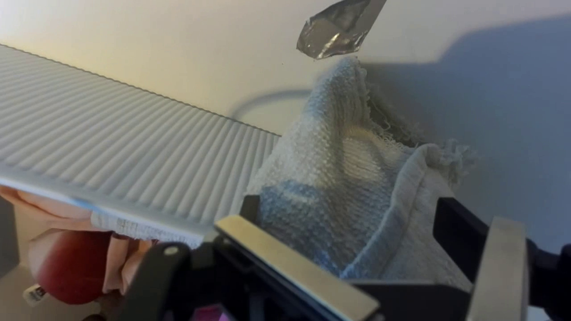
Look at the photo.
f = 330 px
Prompt: Please give distance of pixel (532, 83) from pixel (310, 49). In centimetres, please.
Response: About 17.6 centimeters.

Prompt: Please give distance of pixel (522, 117) from pixel (361, 52). In centimetres, please.
Response: About 14.4 centimeters.

Prompt: Please give distance of pixel (482, 135) from pixel (541, 31). In centimetres, please.
Response: About 8.6 centimeters.

